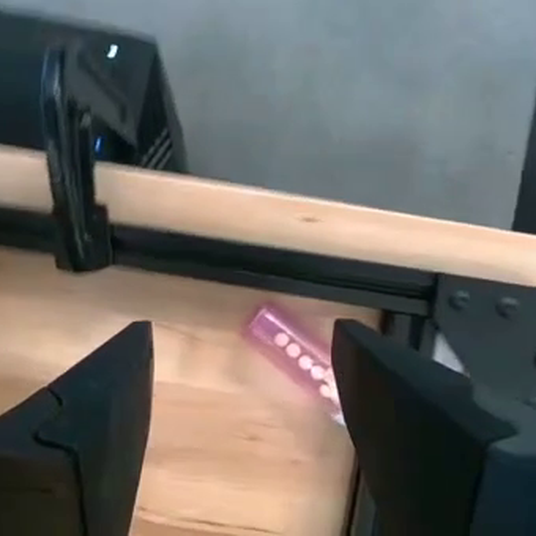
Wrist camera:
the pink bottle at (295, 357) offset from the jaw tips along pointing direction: 11.6 cm
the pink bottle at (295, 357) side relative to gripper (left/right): right
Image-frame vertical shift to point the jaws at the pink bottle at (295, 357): down
